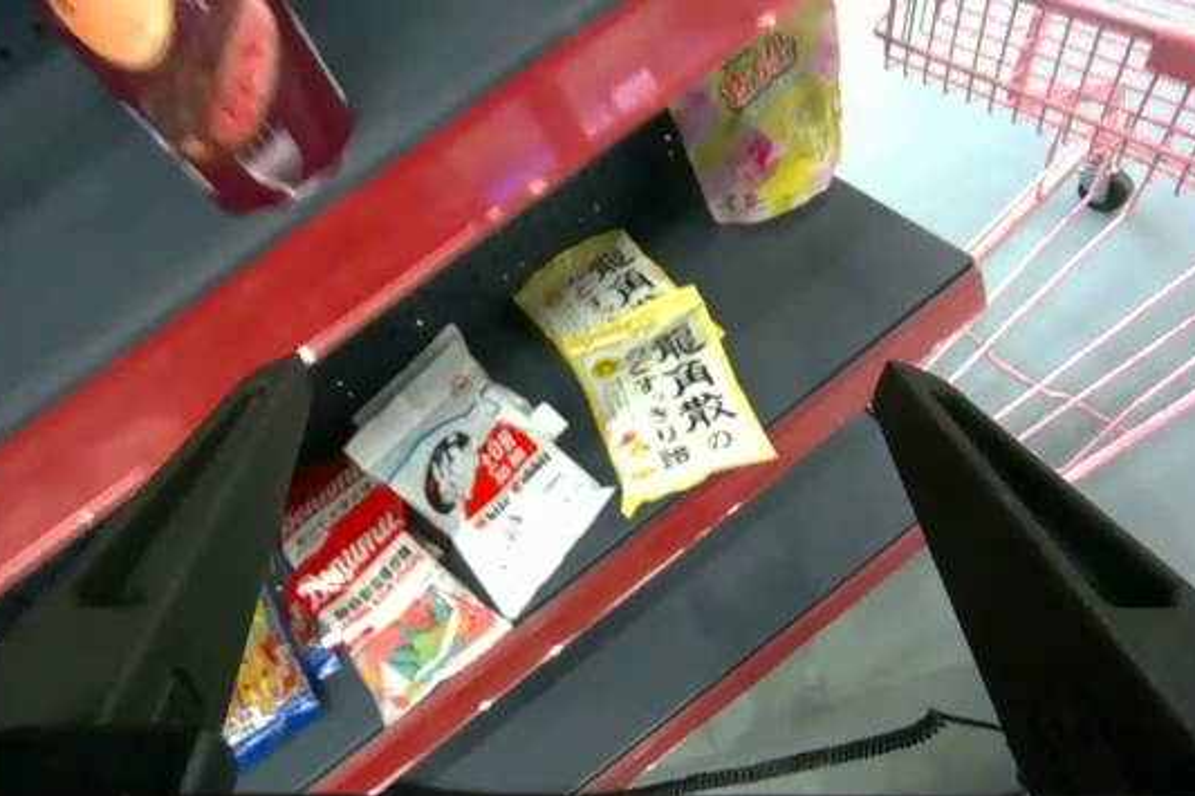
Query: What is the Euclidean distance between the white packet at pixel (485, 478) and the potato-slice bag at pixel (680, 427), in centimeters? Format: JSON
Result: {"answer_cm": 17.1}
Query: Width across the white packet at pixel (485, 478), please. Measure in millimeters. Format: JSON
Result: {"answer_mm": 113}
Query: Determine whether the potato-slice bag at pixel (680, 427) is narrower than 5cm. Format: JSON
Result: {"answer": false}
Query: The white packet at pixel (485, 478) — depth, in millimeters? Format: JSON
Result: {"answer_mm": 636}
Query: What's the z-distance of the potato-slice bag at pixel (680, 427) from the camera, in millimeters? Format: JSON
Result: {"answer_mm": 623}
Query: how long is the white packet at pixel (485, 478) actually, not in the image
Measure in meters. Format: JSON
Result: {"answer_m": 0.210}
